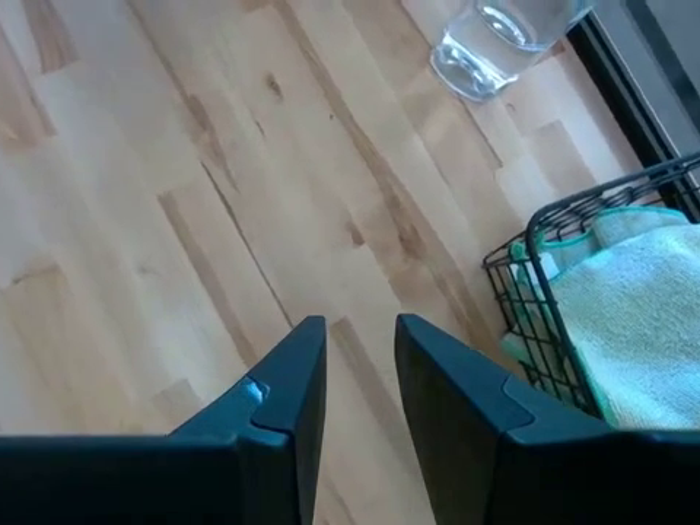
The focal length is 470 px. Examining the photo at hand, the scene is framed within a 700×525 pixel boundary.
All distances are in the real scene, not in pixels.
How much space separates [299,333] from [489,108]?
397 millimetres

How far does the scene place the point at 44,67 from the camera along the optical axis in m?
0.365

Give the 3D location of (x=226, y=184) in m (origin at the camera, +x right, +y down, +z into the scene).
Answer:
(-0.100, -0.063, 0.380)

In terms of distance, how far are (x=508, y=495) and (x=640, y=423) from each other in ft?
0.859

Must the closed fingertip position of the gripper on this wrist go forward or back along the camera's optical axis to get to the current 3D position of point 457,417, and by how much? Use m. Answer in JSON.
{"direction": "back", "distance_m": 0.035}

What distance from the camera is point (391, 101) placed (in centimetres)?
41.6

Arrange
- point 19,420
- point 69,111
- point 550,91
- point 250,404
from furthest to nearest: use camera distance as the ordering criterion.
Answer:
1. point 550,91
2. point 69,111
3. point 19,420
4. point 250,404

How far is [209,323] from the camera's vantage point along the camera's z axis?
36.4cm

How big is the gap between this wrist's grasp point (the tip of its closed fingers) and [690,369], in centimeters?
26.3

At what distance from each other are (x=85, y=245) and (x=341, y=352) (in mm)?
216

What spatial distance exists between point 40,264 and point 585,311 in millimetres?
396

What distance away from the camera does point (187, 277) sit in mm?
365

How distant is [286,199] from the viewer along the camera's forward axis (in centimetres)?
38.8

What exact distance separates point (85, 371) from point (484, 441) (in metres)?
0.356

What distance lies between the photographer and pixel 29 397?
334 millimetres

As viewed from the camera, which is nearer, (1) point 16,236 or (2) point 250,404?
(2) point 250,404

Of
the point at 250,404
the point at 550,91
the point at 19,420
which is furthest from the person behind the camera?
the point at 550,91

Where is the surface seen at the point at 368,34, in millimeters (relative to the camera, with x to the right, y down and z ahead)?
(16, -204, 421)

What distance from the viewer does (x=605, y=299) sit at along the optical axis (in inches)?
12.80

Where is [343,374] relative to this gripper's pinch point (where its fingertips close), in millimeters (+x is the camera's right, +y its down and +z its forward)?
(-11, 71, 269)

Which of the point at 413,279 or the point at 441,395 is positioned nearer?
the point at 441,395

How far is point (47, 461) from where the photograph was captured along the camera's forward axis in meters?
0.032

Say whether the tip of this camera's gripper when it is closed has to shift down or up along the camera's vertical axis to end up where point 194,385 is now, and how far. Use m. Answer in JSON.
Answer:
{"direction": "down", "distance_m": 0.076}

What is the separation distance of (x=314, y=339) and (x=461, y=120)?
1.248ft

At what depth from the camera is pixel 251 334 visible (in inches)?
14.53

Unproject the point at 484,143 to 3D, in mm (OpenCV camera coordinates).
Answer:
(120, -106, 428)
